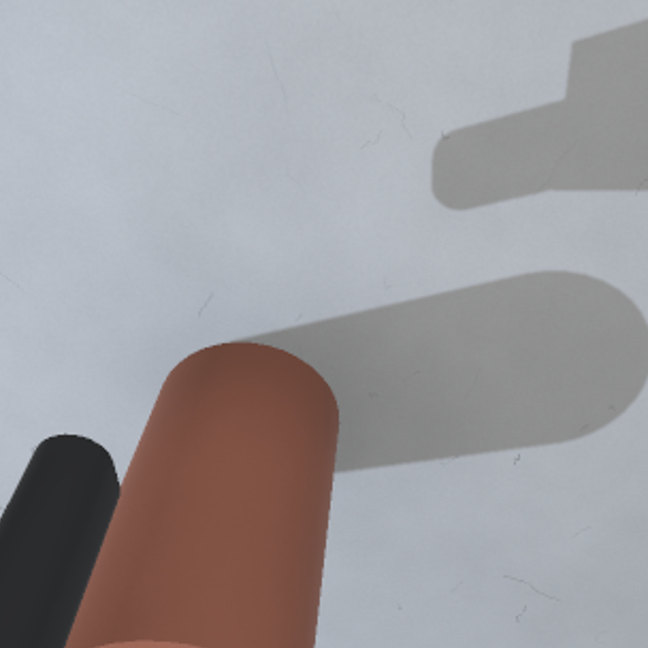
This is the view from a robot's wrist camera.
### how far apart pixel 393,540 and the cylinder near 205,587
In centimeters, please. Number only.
9.9

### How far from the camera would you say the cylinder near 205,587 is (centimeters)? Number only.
14.0

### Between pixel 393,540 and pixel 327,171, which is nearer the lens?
pixel 327,171

